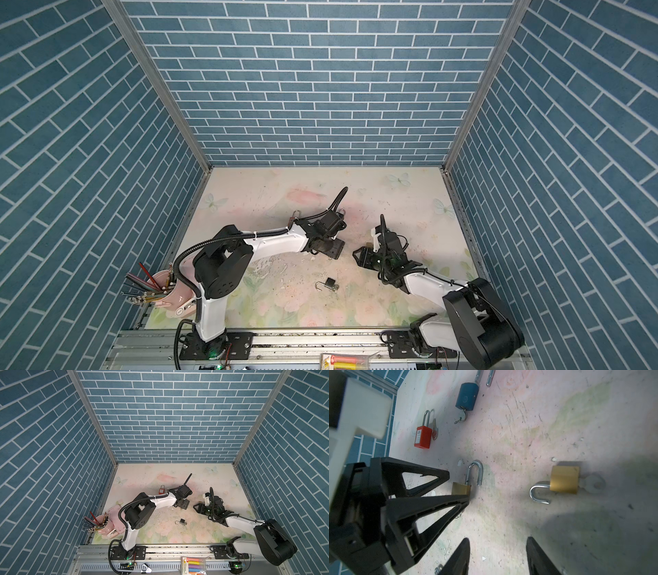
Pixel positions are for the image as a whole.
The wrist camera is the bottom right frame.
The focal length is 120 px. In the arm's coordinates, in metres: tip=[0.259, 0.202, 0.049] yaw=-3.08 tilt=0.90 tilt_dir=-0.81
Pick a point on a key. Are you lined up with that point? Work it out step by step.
Key: pixel (594, 485)
Spot straight below the gripper: (517, 533)
Error right in the image ≈ 0.068 m
Error up in the image ≈ 0.042 m
Image right, in the arm's axes = (cos(yaw), sin(yaw)) = (cos(-3.08), sin(-3.08)) = (-0.998, -0.062)
Image up, in the arm's axes = (-sin(yaw), cos(yaw)) = (0.062, -0.998)
Move = error right * image right + error up * image up = 0.068 * (-0.998, -0.062) + 0.042 * (0.062, -0.998) = (-0.065, -0.046) m
Target = tip + move = (0.259, 0.202) + (-0.065, -0.046) = (0.194, 0.156) m
Length of the move = sqrt((-0.065)^2 + (-0.046)^2) = 0.080 m
Lined up (within 0.02 m)? 0.080 >= 0.02, so no
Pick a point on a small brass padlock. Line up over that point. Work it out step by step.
Small brass padlock: pixel (563, 479)
Spot straight below the gripper: (517, 533)
Error right in the image ≈ 0.050 m
Error up in the image ≈ 0.048 m
Image right, in the arm's axes = (cos(yaw), sin(yaw)) = (cos(-3.08), sin(-3.08)) = (-0.998, -0.062)
Image up, in the arm's axes = (-sin(yaw), cos(yaw)) = (0.062, -0.998)
Move = error right * image right + error up * image up = 0.050 * (-0.998, -0.062) + 0.048 * (0.062, -0.998) = (-0.047, -0.051) m
Target = tip + move = (0.259, 0.202) + (-0.047, -0.051) = (0.212, 0.151) m
Length of the move = sqrt((-0.047)^2 + (-0.051)^2) = 0.069 m
Lined up before moving (within 0.02 m)? 0.069 >= 0.02, so no
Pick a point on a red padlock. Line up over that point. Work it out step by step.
Red padlock: pixel (423, 436)
Spot straight below the gripper: (517, 533)
Error right in the image ≈ -0.220 m
Error up in the image ≈ 0.167 m
Image right, in the arm's axes = (cos(yaw), sin(yaw)) = (cos(-3.08), sin(-3.08)) = (-0.998, -0.062)
Image up, in the arm's axes = (-sin(yaw), cos(yaw)) = (0.062, -0.998)
Move = error right * image right + error up * image up = -0.220 * (-0.998, -0.062) + 0.167 * (0.062, -0.998) = (0.230, -0.153) m
Target = tip + move = (0.259, 0.202) + (0.230, -0.153) = (0.489, 0.049) m
Length of the move = sqrt(0.230^2 + (-0.153)^2) = 0.276 m
Lined up before moving (within 0.02 m)? 0.276 >= 0.02, so no
